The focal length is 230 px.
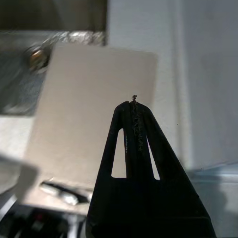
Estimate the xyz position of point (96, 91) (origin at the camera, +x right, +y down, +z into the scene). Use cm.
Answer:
(-5.2, -6.2, 51.8)

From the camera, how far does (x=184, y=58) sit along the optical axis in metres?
0.480

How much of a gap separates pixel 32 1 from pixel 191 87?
0.553 m

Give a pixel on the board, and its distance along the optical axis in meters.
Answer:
[92, 105], 0.507 meters

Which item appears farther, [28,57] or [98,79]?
[28,57]

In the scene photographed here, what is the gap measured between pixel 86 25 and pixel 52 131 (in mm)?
436

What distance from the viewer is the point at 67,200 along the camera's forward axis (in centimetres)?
45.1

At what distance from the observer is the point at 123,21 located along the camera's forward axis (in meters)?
0.592

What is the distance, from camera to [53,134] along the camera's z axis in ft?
1.595

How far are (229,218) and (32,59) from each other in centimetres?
73.7

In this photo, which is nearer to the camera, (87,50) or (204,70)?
(204,70)

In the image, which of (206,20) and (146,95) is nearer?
(206,20)

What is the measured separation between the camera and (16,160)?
0.470 m

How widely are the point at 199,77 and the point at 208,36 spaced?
0.221 feet

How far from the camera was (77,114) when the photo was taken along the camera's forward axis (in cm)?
50.1

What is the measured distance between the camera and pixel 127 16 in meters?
0.600

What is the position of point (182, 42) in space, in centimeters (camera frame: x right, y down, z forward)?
(13.7, -16.4, 49.5)

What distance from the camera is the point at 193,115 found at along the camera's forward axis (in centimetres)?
41.3
